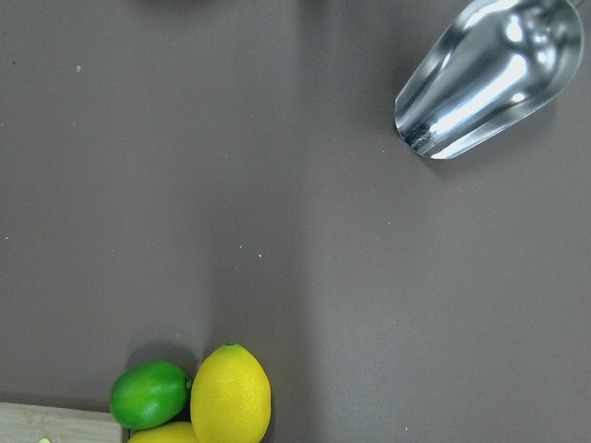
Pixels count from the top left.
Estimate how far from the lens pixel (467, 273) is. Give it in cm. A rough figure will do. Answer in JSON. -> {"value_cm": 37}
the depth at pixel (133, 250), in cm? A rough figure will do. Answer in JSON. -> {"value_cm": 40}
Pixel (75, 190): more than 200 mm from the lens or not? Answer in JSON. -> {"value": true}
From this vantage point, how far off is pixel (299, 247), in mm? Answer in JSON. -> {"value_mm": 386}
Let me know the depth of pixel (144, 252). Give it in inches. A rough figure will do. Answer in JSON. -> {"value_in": 16}
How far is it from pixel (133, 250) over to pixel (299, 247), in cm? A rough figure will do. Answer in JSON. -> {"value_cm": 16}
